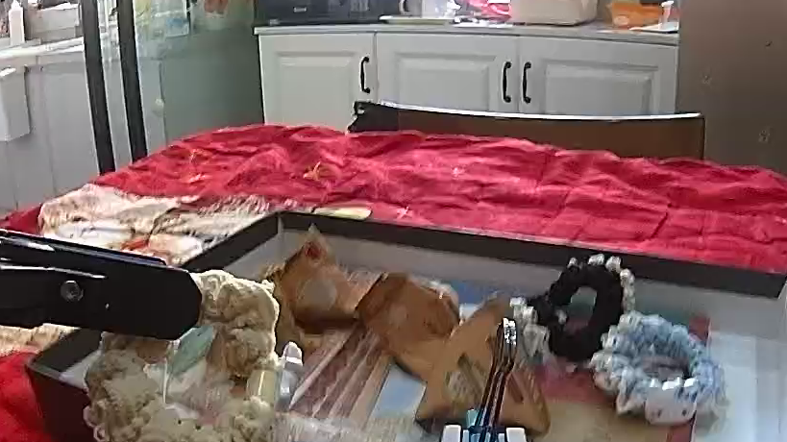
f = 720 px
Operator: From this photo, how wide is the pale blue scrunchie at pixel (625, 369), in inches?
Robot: Around 2.3 in
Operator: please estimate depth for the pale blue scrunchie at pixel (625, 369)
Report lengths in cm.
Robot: Around 30.6 cm
